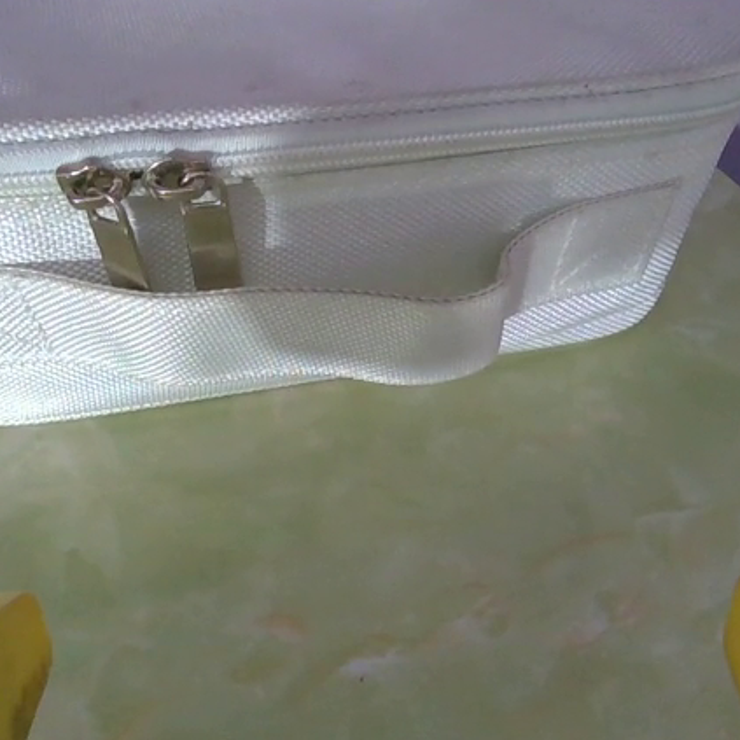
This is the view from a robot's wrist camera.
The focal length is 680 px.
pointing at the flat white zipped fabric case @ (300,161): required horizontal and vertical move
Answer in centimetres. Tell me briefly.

1.7 cm to the left and 4.9 cm up.

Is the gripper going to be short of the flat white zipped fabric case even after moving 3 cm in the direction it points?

yes

